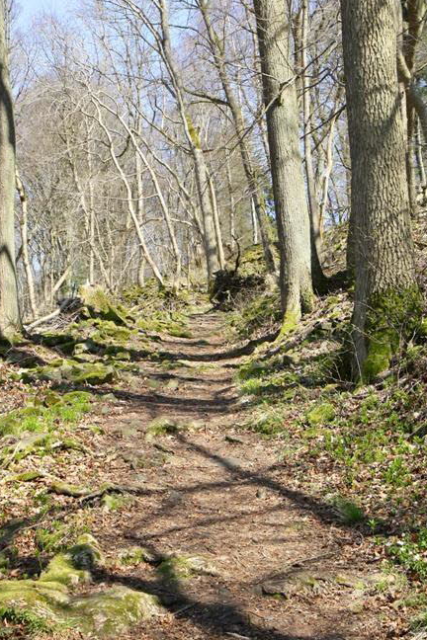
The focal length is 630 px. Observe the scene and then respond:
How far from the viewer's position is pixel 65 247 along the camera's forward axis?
110 ft

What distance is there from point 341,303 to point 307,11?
284 inches

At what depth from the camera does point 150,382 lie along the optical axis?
10479 mm

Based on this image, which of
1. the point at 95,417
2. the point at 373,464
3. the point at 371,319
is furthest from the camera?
the point at 95,417

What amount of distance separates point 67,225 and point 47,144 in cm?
410

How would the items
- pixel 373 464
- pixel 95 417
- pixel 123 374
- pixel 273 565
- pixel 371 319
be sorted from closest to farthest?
1. pixel 273 565
2. pixel 373 464
3. pixel 371 319
4. pixel 95 417
5. pixel 123 374

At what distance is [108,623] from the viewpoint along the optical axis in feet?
12.0

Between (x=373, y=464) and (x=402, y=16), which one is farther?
(x=402, y=16)

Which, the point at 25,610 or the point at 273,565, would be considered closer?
the point at 25,610

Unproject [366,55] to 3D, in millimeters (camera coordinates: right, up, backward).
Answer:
(1703, 2949, -7053)

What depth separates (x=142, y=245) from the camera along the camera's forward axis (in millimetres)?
23231

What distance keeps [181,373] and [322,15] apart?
8.66 m

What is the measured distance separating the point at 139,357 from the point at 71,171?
19.2 meters

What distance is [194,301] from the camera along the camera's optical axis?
22997 mm

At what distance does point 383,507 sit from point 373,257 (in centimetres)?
299

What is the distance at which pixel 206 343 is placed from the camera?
14.9m

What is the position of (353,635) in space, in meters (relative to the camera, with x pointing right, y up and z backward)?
(0.81, -1.83, -3.64)

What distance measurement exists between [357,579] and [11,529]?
2787mm

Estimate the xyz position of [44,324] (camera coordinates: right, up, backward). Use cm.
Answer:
(-386, -10, -1434)

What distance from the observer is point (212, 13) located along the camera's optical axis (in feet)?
58.2

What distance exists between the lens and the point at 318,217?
46.6 feet

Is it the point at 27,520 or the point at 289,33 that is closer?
the point at 27,520

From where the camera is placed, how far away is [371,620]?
3755mm
